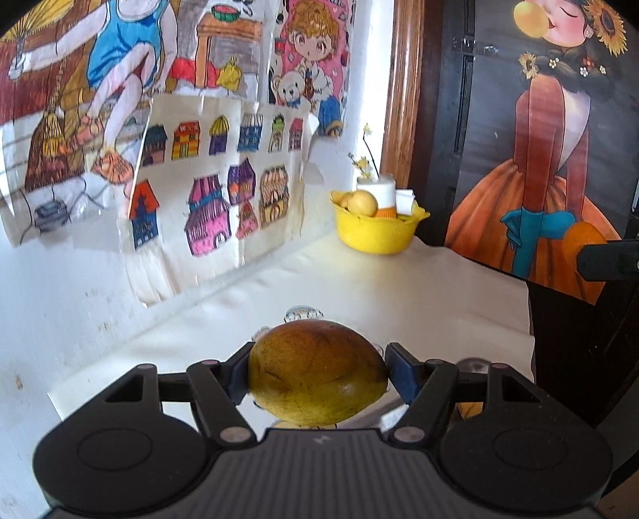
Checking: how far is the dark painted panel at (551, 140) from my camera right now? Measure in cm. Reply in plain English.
The dark painted panel at (551, 140) sits 57.6 cm from the camera.
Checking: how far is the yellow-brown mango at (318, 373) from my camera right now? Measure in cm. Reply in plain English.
The yellow-brown mango at (318, 373) sits 10.4 cm from the camera.
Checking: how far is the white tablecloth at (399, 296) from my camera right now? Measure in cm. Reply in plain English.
The white tablecloth at (399, 296) sits 48.7 cm from the camera.
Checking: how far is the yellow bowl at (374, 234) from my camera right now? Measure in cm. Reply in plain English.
The yellow bowl at (374, 234) sits 56.2 cm from the camera.
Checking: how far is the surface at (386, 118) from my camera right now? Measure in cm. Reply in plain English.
The surface at (386, 118) sits 61.8 cm from the camera.
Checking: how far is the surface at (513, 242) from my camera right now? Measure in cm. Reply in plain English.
The surface at (513, 242) sits 75.8 cm from the camera.
